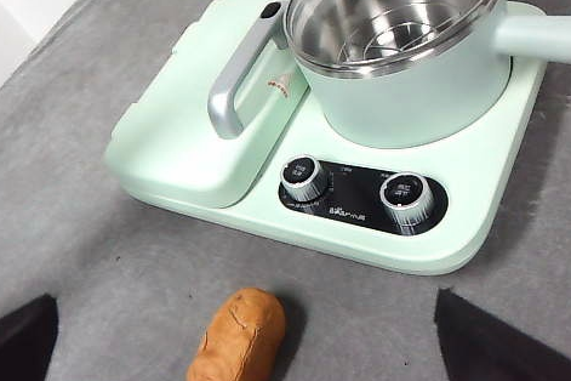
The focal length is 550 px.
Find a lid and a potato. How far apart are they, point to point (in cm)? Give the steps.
Lid: at (372, 11), depth ~ 40.4 cm
Potato: at (229, 371), depth ~ 38.2 cm
Offset in the image plane ~ 27.8 cm
Depth offset = 40.4 - 38.2 = 2.2 cm
Distance = sqrt(offset in the image plane**2 + depth offset**2) = sqrt(27.8**2 + 2.2**2) = 27.9 cm
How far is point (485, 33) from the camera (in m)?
0.358
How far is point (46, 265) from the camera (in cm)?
60.8
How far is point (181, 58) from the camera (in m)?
0.573
